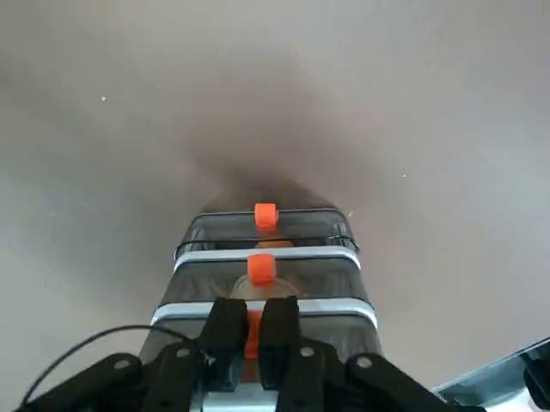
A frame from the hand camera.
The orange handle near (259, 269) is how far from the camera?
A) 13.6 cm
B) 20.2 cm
B) 20.2 cm
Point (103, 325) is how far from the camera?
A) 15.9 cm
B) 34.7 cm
B) 34.7 cm
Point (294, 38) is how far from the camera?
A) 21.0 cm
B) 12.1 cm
A) 21.0 cm
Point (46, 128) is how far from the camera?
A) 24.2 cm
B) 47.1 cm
A) 24.2 cm
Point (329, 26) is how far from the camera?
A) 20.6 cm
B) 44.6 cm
A) 20.6 cm
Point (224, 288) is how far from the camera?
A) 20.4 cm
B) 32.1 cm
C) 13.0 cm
A) 20.4 cm
